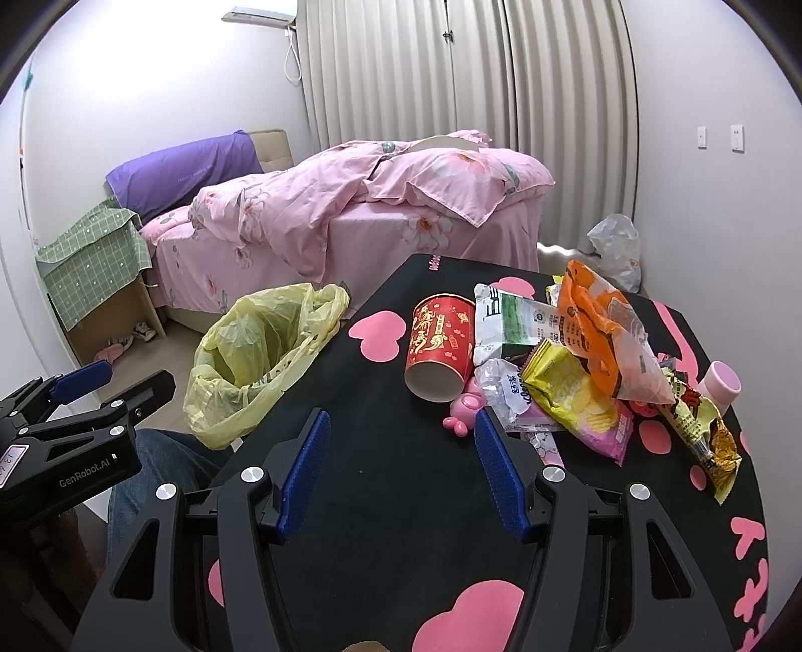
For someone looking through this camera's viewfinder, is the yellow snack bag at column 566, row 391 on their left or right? right
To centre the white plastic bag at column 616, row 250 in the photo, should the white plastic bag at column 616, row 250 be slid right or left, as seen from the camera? left
